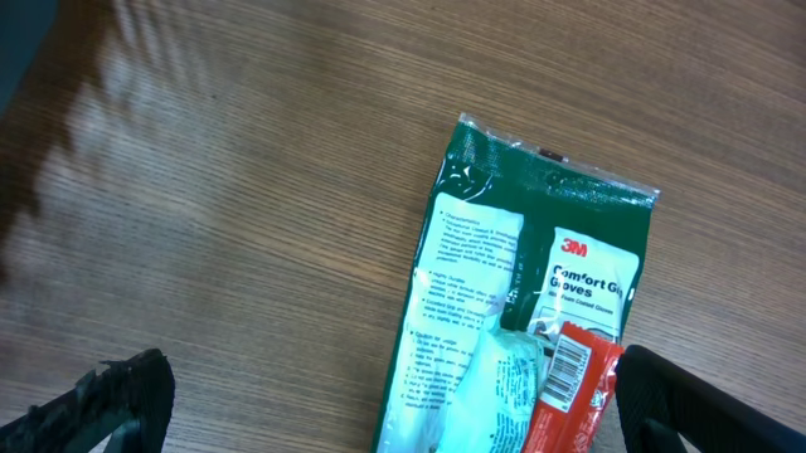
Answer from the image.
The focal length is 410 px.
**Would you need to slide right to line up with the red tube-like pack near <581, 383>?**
yes

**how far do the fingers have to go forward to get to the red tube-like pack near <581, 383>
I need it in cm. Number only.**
6.6

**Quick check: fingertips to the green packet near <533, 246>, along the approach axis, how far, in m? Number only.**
0.132

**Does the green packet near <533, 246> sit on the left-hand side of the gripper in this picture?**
no

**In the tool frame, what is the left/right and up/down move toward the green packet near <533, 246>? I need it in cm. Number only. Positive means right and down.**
7.4, 3.9

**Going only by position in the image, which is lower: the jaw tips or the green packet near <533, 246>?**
the jaw tips

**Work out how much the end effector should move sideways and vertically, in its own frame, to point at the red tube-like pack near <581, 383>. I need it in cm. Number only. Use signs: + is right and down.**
8.3, 7.5

